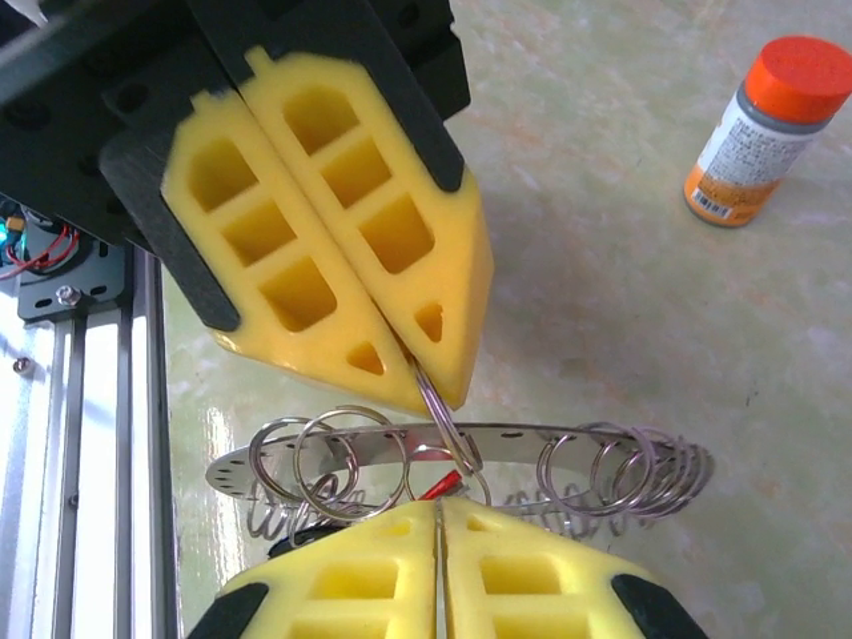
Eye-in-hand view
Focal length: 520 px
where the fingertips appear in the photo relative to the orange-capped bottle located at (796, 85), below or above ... Below.
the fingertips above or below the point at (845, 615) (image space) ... Above.
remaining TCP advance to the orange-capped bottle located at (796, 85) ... 0.23 m.
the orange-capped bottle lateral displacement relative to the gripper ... 0.19 m to the right.
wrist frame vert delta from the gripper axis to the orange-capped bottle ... 0.07 m up.
